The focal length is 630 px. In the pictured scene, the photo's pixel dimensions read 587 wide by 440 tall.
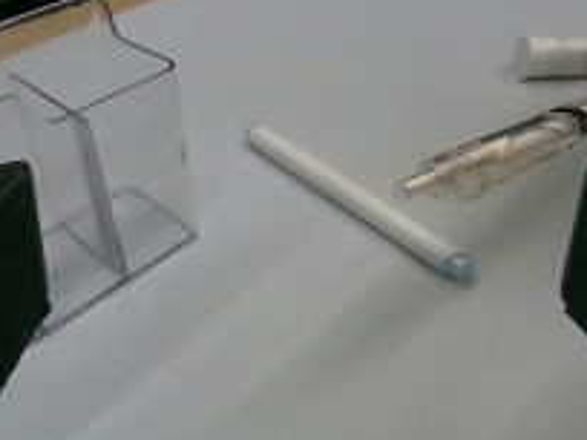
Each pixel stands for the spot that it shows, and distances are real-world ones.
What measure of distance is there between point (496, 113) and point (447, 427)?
21.5 cm

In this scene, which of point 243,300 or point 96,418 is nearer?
point 96,418

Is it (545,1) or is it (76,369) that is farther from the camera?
(545,1)

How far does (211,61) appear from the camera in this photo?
0.434 meters

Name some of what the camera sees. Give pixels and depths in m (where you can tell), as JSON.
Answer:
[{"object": "clear plastic pen", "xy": [516, 145]}, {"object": "short white tube", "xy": [574, 53], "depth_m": 0.382}, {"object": "white pen", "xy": [358, 202], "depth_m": 0.292}]

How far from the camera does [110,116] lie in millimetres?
221

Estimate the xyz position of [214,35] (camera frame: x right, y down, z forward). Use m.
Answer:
(-0.060, -0.139, 0.469)

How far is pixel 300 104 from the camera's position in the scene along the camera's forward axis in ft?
1.263

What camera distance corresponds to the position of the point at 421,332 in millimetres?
244

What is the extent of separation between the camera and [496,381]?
22.6cm

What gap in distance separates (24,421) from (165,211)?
3.91 inches

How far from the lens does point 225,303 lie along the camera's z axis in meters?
0.258

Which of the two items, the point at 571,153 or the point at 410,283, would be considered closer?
the point at 410,283

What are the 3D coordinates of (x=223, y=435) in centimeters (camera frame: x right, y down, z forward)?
(-2.4, 7.3, 21.0)

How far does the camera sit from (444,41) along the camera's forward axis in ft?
1.466

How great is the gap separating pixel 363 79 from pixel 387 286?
188mm

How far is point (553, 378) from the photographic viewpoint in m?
0.226

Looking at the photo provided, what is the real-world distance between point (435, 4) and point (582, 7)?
108mm
